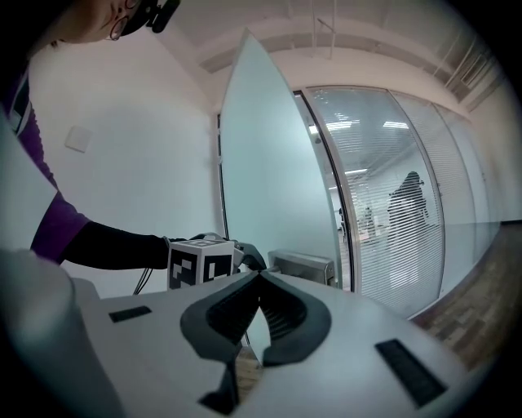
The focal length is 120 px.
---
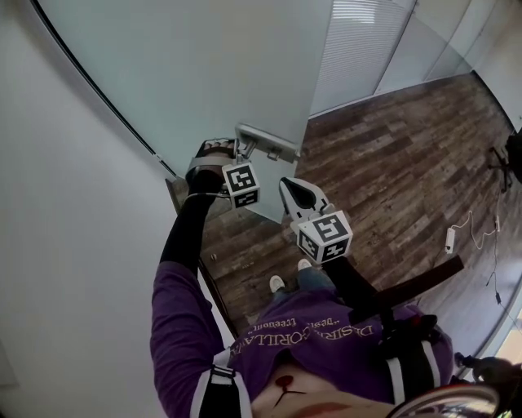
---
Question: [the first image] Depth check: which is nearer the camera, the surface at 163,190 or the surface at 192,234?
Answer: surface at 163,190

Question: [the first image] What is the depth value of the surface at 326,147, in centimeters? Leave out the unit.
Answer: 81.7

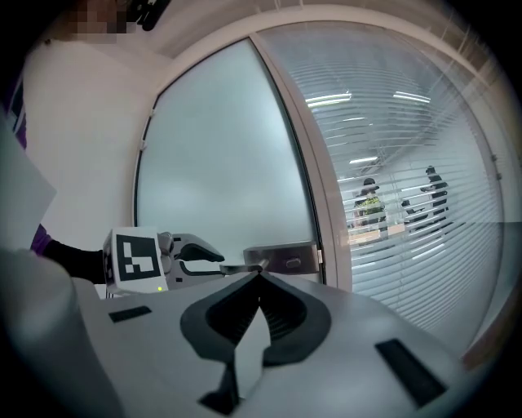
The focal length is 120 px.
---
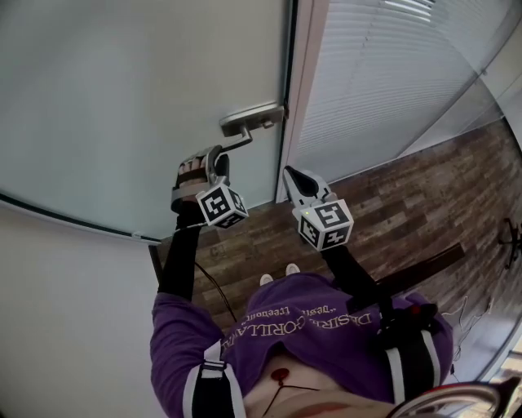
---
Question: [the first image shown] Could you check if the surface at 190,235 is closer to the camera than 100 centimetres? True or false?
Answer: True.

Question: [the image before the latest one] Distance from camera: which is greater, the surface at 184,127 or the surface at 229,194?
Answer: surface at 184,127

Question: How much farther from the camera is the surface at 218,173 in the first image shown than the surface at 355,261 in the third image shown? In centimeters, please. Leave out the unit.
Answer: 79.0

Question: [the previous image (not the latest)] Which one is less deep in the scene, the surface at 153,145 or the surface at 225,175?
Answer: surface at 225,175

